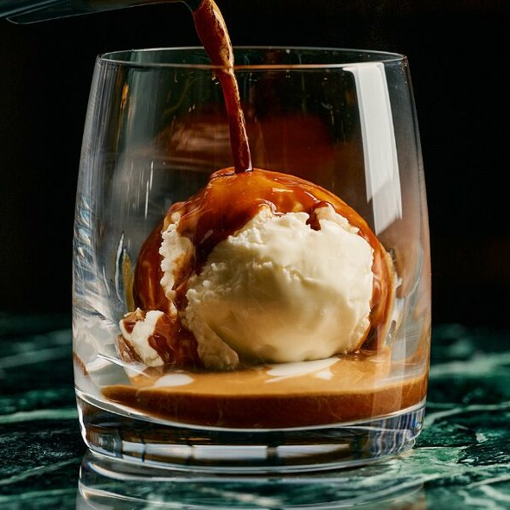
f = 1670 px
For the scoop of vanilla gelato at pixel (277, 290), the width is five centimetres.
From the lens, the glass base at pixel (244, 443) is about thirty-seven centimetres away.
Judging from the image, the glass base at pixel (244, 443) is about seven centimetres long.
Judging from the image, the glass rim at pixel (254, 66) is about seven centimetres long.
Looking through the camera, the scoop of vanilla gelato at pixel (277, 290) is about thirty-seven centimetres away.
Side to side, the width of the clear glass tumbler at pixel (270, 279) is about eight centimetres.
